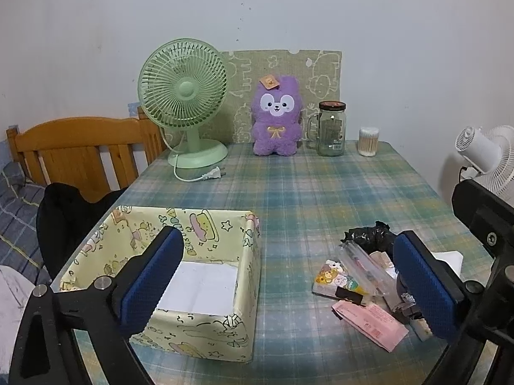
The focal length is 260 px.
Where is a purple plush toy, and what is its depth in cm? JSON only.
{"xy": [275, 109], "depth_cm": 67.0}
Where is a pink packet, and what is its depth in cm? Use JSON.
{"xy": [371, 319], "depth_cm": 23.8}
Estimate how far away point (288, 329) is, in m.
0.244
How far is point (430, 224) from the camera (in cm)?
40.3
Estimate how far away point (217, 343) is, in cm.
18.1
